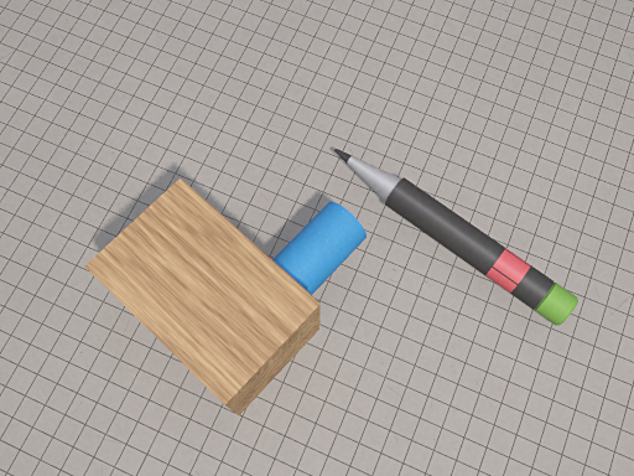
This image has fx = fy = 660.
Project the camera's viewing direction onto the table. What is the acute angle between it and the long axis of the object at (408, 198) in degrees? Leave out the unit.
52
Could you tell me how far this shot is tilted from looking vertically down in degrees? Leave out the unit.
20
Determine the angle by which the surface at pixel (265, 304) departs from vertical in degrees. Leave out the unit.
90
